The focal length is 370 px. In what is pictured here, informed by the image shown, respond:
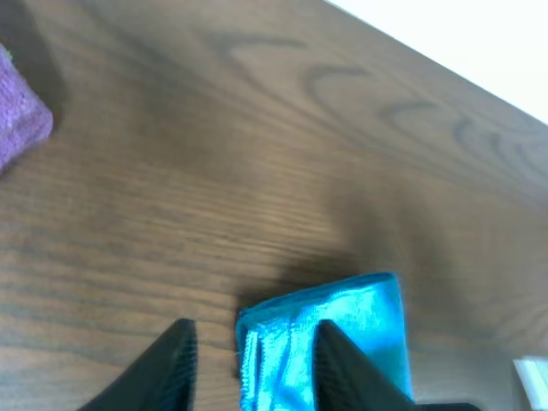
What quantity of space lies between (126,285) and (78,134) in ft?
0.33

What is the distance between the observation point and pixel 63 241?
0.701 ft

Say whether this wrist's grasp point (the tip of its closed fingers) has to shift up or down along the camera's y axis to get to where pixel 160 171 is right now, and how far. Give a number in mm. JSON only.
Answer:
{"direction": "up", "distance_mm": 57}

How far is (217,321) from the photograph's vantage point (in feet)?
0.86

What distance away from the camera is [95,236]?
0.22m

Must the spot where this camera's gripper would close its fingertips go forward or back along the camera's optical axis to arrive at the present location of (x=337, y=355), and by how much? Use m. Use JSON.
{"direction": "back", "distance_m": 0.022}

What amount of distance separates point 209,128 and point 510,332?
1.482 feet

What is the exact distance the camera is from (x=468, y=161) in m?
0.49

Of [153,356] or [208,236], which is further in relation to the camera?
[208,236]

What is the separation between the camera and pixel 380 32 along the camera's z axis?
432 millimetres

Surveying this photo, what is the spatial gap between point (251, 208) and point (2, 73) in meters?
0.18

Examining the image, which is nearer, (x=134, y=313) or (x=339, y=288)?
(x=134, y=313)

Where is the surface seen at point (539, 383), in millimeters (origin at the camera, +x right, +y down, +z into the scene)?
(115, 78, 168)

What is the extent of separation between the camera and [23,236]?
20.2 cm

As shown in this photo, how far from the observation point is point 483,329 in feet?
1.46

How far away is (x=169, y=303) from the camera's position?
0.24m

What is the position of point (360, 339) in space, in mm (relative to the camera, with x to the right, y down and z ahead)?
(62, 98, 274)

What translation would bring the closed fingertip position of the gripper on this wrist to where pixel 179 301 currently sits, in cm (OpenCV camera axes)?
(-5.7, 3.2, 15.3)

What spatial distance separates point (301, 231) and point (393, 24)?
29.0 centimetres

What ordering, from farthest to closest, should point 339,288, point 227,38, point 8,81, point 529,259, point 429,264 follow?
point 529,259 → point 429,264 → point 227,38 → point 339,288 → point 8,81

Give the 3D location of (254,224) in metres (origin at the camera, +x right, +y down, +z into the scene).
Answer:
(-0.016, 0.015, 0.292)

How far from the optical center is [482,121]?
0.53m

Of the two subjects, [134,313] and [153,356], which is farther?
[134,313]

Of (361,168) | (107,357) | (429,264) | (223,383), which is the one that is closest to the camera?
(107,357)

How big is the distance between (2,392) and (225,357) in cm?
13.3

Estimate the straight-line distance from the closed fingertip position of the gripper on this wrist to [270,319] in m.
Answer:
0.15

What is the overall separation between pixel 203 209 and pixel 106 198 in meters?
0.07
